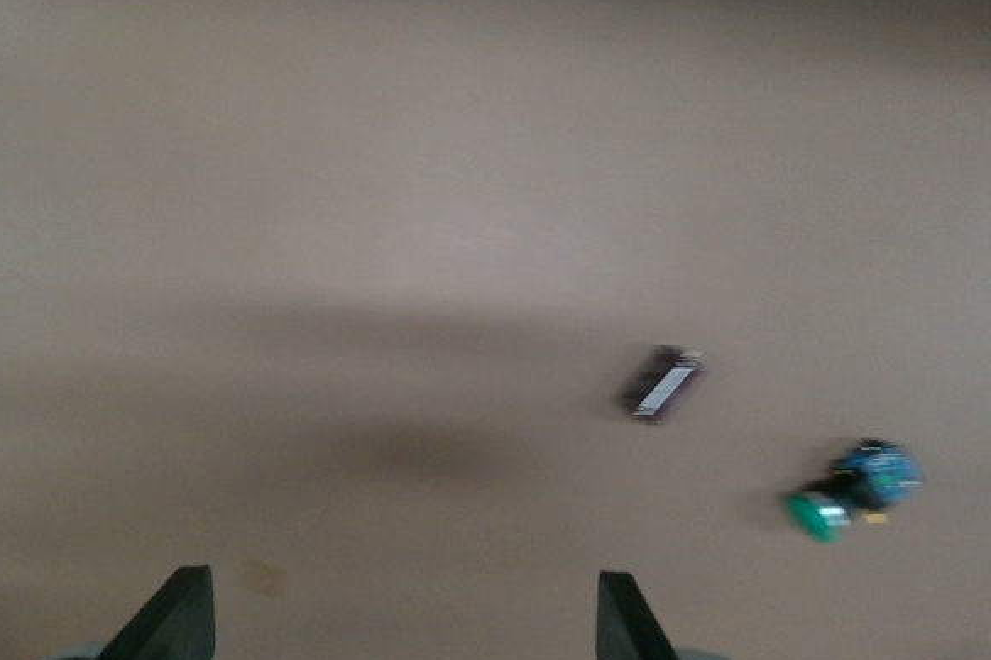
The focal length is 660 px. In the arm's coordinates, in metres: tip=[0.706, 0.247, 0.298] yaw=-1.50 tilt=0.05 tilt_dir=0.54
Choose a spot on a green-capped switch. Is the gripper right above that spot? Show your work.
Green-capped switch: at (853, 493)
Going straight down, the gripper lands at: (443, 398)
Error right in the picture ~ 0.282 m
Error up in the picture ~ -0.066 m
Picture right, in the arm's axes = (cos(yaw), sin(yaw)) = (cos(-1.50), sin(-1.50)) = (0.071, -0.997)
Picture up, in the arm's axes = (-sin(yaw), cos(yaw)) = (0.997, 0.071)
Move = error right * picture right + error up * picture up = 0.282 * (0.071, -0.997) + (-0.066) * (0.997, 0.071) = (-0.046, -0.286) m
Goal = tip + move = (0.706, 0.247) + (-0.046, -0.286) = (0.660, -0.039) m
Distance to move = sqrt((-0.046)**2 + (-0.286)**2) = 0.290 m
Lined up (within 0.02 m)? 0.290 >= 0.02, so no
